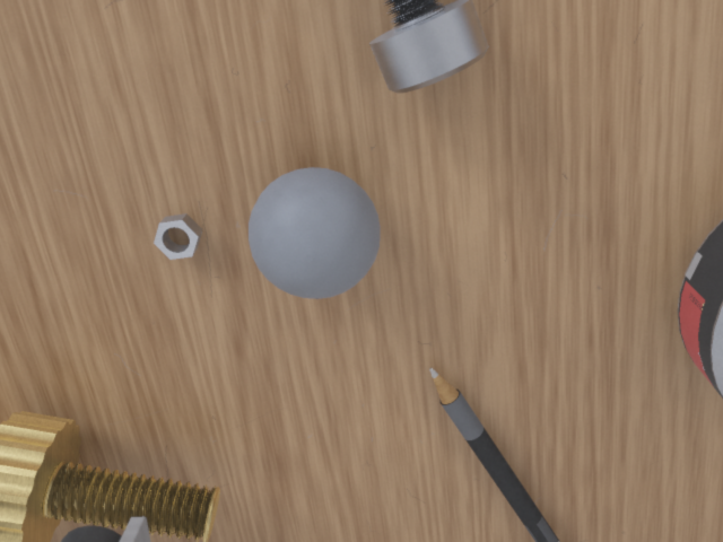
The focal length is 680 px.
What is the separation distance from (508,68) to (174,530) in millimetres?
192

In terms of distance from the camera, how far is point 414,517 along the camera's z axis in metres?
0.278

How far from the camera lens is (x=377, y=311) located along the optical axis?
0.791 feet

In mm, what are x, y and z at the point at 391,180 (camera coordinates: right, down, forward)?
(10, -30, 222)

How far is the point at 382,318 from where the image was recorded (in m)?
0.242

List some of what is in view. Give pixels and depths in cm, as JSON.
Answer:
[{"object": "pen", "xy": [493, 460], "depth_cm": 25.6}, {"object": "nut", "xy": [172, 246], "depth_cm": 23.0}, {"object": "bolt", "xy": [50, 487], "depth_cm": 23.7}, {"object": "ball", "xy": [314, 233], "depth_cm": 18.9}]

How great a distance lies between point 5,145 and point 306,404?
0.438 ft

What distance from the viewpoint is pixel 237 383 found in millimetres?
254

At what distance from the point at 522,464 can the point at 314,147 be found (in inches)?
5.80

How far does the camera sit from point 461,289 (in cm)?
23.7

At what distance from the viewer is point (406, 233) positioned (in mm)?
229

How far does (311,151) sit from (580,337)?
4.55 inches

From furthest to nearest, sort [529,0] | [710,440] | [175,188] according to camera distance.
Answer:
[710,440]
[175,188]
[529,0]

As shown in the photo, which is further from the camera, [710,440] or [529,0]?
[710,440]

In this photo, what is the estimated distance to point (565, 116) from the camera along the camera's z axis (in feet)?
0.697

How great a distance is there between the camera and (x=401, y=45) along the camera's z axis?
17.8 cm

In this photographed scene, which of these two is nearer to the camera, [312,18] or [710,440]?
[312,18]

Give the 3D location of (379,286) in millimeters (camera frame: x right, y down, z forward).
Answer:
(6, 5, 237)
